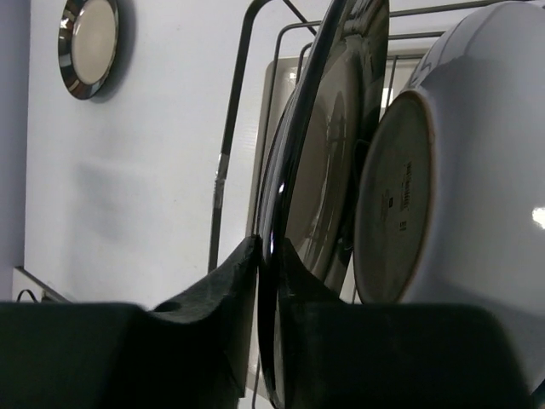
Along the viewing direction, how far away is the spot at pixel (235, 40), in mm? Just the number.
448

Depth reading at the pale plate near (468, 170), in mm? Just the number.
119

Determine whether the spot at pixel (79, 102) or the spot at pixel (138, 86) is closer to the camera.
spot at pixel (138, 86)

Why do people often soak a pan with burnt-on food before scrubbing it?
Soaking softens the stuck food so it comes off more easily.

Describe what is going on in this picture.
A dark gripper is at the edge of a dish in a wire rack that also holds a large white bowl, with a small dark-rimmed dish on the white surface nearby.

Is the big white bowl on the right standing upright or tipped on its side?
Tipped on its side

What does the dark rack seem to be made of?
It seems to be made of metal wire.

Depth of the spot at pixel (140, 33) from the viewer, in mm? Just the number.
565

